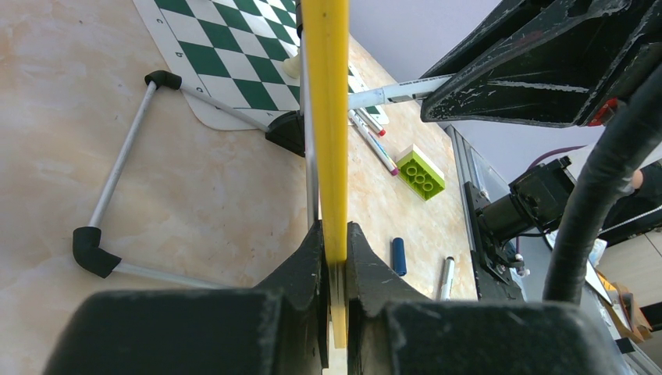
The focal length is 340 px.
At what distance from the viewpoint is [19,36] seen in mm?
192

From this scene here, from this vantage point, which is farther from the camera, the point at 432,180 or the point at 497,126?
the point at 497,126

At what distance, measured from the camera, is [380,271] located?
0.304 feet

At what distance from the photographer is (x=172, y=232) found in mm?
191

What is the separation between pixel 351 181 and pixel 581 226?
0.280 metres

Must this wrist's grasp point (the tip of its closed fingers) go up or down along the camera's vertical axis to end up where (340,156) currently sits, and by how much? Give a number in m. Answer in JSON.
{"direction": "up", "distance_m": 0.026}

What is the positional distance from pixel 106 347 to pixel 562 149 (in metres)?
0.912

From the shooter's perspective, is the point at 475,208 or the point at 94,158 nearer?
the point at 94,158

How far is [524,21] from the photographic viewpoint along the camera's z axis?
0.158 meters

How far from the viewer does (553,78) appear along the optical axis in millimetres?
167

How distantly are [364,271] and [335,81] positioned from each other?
54 millimetres

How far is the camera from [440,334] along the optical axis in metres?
0.032

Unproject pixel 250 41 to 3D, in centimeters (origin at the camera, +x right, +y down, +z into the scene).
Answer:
(-9.4, -15.9, 36.6)

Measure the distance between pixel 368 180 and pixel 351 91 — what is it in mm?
167

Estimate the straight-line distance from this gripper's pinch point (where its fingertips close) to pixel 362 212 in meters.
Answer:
0.193

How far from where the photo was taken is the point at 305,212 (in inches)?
10.99

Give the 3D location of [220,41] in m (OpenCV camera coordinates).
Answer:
(-0.114, -0.143, 0.328)

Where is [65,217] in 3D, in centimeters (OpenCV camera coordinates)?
(-12.9, 1.4, 15.9)

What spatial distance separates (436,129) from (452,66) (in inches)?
21.40

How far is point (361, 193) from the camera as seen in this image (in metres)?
0.359

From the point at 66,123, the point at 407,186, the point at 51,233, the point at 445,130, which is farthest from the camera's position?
the point at 445,130

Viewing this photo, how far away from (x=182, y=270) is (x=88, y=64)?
0.483 feet

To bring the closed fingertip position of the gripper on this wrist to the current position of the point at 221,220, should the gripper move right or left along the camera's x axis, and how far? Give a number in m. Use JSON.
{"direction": "left", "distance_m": 0.075}

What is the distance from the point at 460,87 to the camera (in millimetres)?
172

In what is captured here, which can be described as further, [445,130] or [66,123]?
[445,130]

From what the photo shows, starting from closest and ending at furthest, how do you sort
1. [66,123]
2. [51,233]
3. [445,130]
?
[51,233]
[66,123]
[445,130]

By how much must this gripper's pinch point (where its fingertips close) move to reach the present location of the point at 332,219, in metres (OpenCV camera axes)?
(-0.001, -0.011, -0.063)
